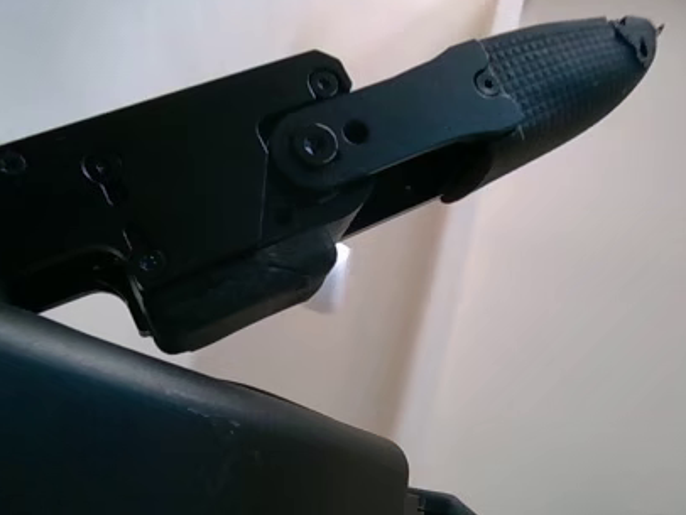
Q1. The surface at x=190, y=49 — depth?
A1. About 48.1 cm.

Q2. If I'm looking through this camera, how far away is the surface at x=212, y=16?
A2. About 50.6 cm.

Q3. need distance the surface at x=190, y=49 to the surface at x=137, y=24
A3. About 7.2 cm.

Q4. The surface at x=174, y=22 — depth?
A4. About 45.6 cm.

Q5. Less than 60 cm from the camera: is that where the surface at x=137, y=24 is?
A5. Yes.

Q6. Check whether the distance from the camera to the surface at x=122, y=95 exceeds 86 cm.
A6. No.

